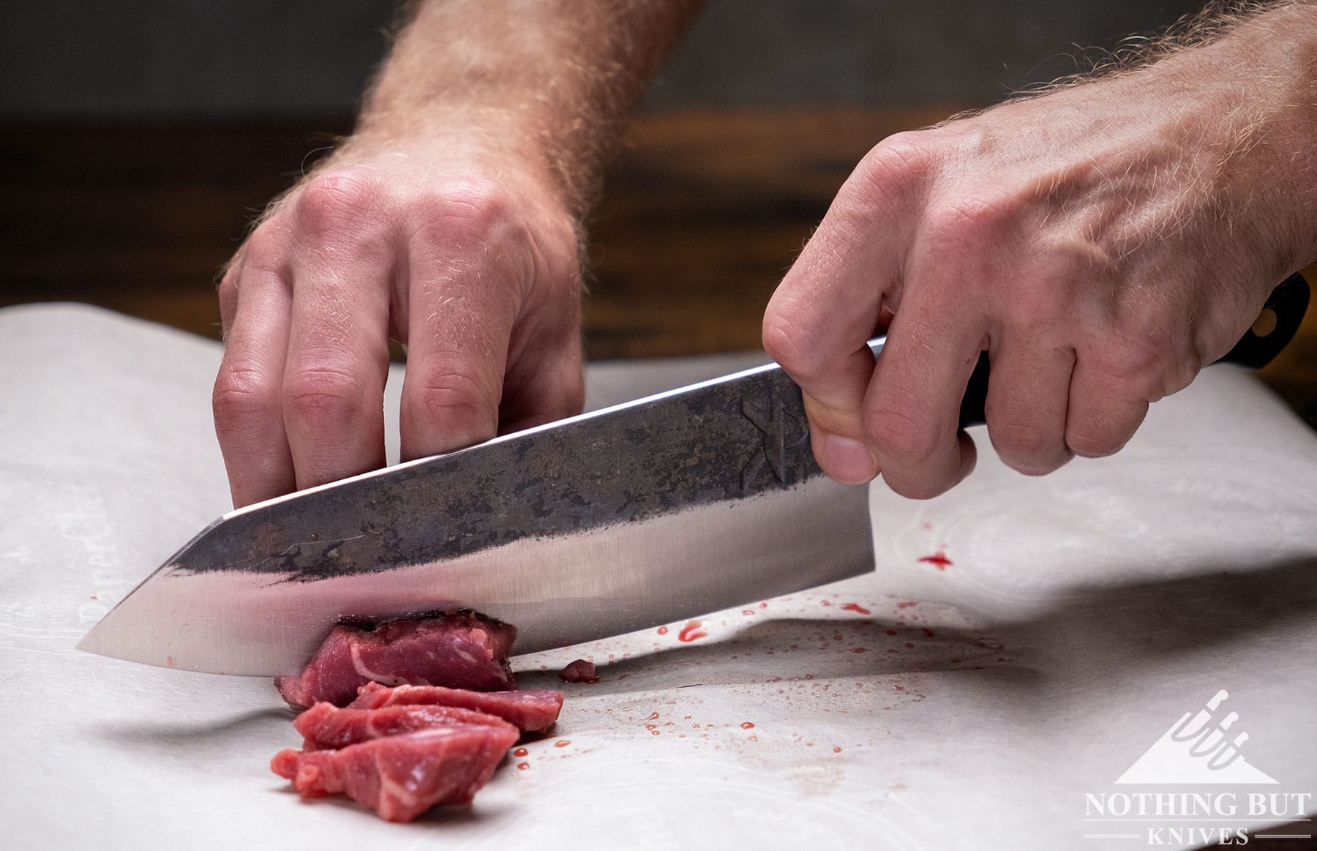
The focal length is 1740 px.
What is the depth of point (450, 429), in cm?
45.2
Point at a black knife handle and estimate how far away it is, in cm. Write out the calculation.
Location: (1242, 352)
Edges: (961, 405), (1303, 315)
Apparent size = √((1303 - 961)² + (405 - 315)²) = 354 px
Actual size ≈ 9.8 cm
Distance = focal length · actual size / apparent size = 1740 · 9.8 / 354 = 48.2 cm
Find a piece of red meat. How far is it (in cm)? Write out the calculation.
Location: (402, 767)
Edges: (276, 772), (515, 740)
Apparent size = √((515 - 276)² + (772 - 740)²) = 241 px
Actual size ≈ 5.6 cm
Distance = focal length · actual size / apparent size = 1740 · 5.6 / 241 = 40.4 cm
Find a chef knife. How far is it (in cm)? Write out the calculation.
Location: (539, 534)
Edges: (87, 635), (1285, 340)
Apparent size = √((1285 - 87)² + (635 - 340)²) = 1234 px
Actual size ≈ 32.8 cm
Distance = focal length · actual size / apparent size = 1740 · 32.8 / 1234 = 46.2 cm
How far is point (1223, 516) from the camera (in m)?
0.541
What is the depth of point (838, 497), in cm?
49.4
